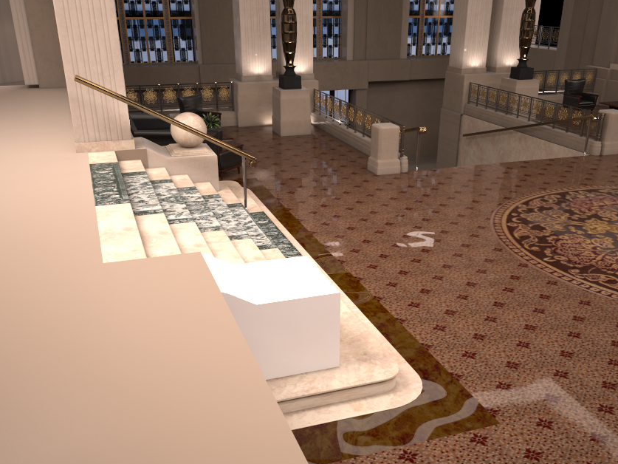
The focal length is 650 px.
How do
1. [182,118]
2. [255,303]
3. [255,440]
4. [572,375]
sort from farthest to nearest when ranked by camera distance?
[182,118]
[572,375]
[255,303]
[255,440]

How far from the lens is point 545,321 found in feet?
20.5

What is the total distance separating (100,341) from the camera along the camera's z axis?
156 inches

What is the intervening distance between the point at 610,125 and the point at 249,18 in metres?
8.03

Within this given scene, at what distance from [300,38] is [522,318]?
11.0 metres

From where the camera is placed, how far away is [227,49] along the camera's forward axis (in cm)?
2188

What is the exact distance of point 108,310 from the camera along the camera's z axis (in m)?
4.37

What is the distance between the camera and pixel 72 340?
3983 mm

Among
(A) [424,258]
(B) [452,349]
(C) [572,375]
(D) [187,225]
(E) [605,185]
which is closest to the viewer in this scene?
(C) [572,375]

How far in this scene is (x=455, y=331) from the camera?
239 inches

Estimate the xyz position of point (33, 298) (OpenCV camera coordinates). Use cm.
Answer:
(-191, 47, 455)

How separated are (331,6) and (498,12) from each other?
24.3ft

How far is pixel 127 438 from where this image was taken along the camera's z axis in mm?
3058

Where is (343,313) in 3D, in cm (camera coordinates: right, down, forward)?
(33, 77, 611)

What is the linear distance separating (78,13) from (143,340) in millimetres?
5679

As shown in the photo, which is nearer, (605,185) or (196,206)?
(196,206)

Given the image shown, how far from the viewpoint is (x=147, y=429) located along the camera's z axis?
3.12 metres

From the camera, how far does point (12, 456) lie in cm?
294

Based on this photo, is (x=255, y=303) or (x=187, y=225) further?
(x=187, y=225)

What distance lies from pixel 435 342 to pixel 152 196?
3529mm

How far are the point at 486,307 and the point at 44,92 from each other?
10802mm

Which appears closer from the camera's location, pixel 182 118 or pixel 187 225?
pixel 187 225

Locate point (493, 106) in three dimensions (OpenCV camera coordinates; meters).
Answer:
(4.90, -3.29, 17.60)
